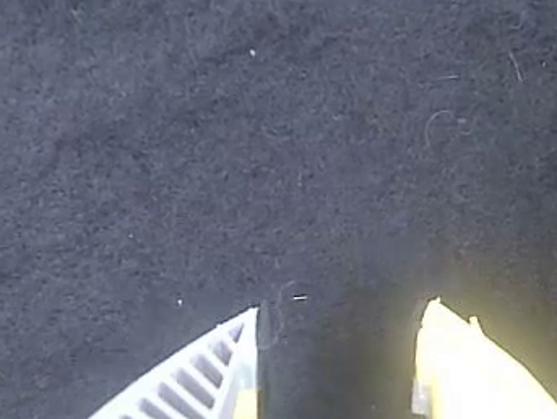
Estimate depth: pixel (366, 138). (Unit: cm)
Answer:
roughly 15.2 centimeters
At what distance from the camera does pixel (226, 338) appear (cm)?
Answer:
roughly 11.5 centimeters
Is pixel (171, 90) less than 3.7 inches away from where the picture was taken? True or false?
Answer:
false
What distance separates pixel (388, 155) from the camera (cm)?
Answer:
roughly 15.3 centimeters
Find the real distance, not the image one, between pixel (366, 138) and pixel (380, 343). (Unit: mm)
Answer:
roughly 46 millimeters
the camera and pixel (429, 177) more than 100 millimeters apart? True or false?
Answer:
true
